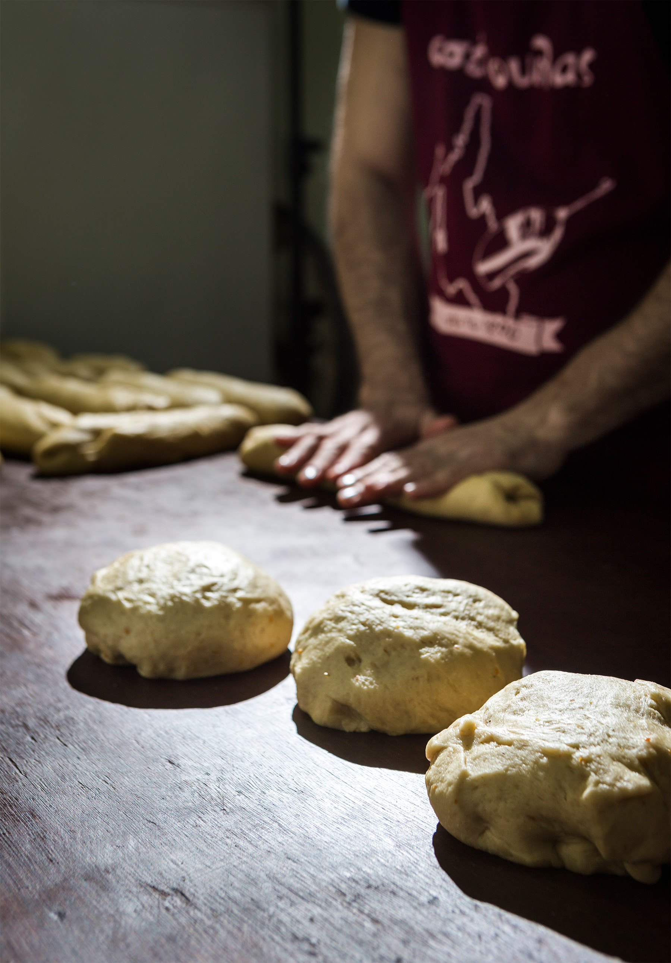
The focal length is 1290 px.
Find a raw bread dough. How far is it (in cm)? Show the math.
Pixel: (454, 503)
Opposite edges: (241, 445), (541, 514)
Apparent span = √((541 − 241)² + (514 − 445)²) = 308 px
Real span ≈ 27.0 cm
Depth = focal length × real span ÷ apparent span = 1290 × 27.0 ÷ 308 = 113.1 cm
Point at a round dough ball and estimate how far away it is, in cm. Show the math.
Pixel: (404, 654)
Opposite edges: (293, 673), (518, 633)
Apparent span = √((518 − 293)² + (673 − 633)²) = 229 px
Real span ≈ 14.8 cm
Depth = focal length × real span ÷ apparent span = 1290 × 14.8 ÷ 229 = 83.4 cm
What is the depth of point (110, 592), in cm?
89.9
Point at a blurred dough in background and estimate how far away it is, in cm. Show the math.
Pixel: (141, 439)
Opposite edges: (33, 455), (254, 422)
Apparent span = √((254 − 33)² + (455 − 422)²) = 223 px
Real span ≈ 22.2 cm
Depth = focal length × real span ÷ apparent span = 1290 × 22.2 ÷ 223 = 128.4 cm
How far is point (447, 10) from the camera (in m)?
1.238
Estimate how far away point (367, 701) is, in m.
0.817
